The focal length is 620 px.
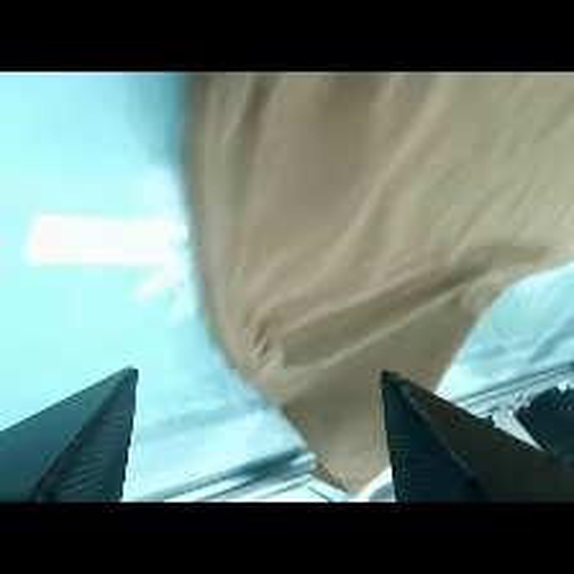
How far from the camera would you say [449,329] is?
16.41 inches

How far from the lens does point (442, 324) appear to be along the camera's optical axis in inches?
16.02

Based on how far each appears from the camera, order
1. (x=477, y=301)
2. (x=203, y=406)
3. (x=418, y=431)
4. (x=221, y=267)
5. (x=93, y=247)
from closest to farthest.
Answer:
(x=418, y=431) < (x=93, y=247) < (x=221, y=267) < (x=203, y=406) < (x=477, y=301)

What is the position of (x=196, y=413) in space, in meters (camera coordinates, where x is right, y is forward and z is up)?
(-0.034, 0.297, -0.056)

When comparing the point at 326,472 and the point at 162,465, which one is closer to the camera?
the point at 162,465

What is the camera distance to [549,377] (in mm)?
690

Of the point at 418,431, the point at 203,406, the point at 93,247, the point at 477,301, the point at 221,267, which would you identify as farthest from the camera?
the point at 477,301

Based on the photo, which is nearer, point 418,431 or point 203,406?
point 418,431

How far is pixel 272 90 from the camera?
20.3 centimetres

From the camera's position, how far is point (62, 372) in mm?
224

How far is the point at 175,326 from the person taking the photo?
0.246 m

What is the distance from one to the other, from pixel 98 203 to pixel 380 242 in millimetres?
154

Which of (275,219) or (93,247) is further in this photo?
(275,219)

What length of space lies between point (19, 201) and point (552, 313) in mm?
496

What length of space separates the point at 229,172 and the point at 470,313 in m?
0.267

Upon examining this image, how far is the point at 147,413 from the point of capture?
0.273m

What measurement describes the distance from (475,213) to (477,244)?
3.2 centimetres

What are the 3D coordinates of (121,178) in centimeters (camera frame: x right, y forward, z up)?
(-4.4, 18.8, 3.6)

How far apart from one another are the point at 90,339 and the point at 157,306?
0.089ft

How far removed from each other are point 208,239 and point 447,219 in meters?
0.153

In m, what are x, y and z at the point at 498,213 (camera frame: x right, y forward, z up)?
(0.134, 0.357, 0.048)

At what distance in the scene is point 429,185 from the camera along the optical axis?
11.60 inches

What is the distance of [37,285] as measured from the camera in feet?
0.634
